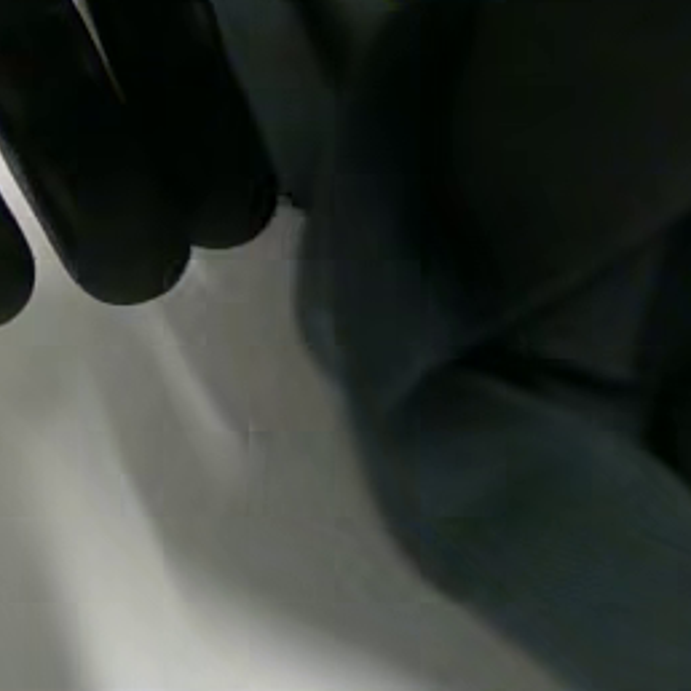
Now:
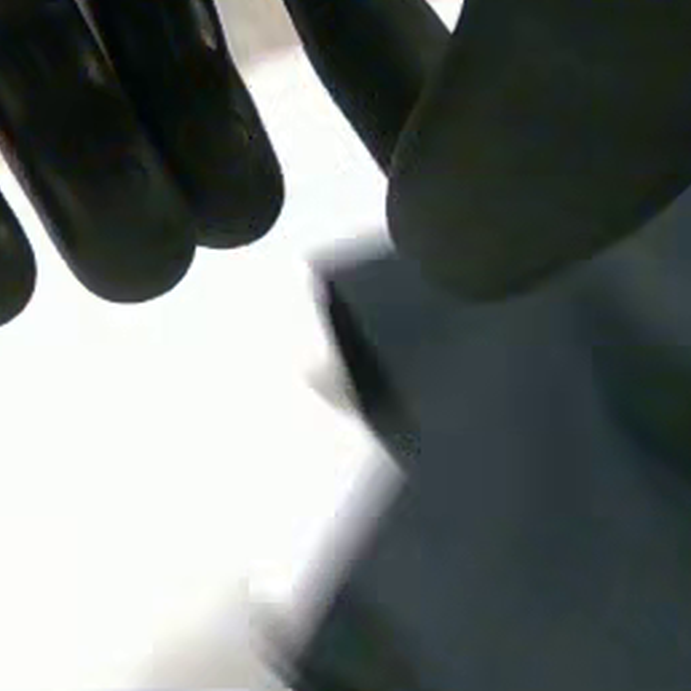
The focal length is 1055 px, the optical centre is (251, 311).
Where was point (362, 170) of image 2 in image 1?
out of view
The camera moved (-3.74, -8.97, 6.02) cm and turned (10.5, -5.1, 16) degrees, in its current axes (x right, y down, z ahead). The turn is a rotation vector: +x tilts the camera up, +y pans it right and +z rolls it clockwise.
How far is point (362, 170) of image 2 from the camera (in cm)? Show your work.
In image 1: out of view, so can't triangulate
Depth by eye ≈ 47.1 cm
